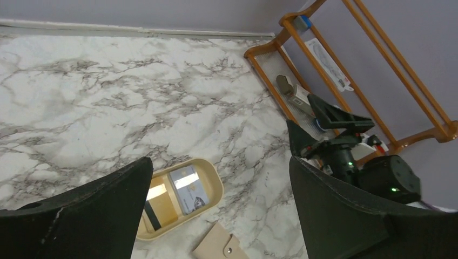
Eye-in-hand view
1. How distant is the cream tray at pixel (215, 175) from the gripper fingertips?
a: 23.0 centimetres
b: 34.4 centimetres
b: 34.4 centimetres
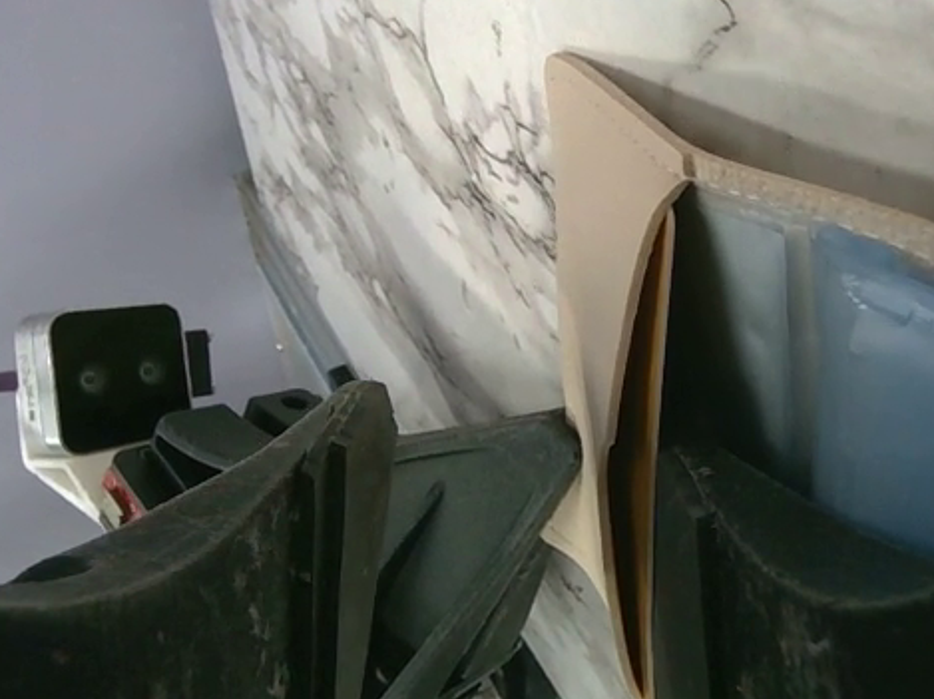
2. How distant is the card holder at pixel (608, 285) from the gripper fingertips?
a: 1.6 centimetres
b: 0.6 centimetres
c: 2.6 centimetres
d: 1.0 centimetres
c: 2.6 centimetres
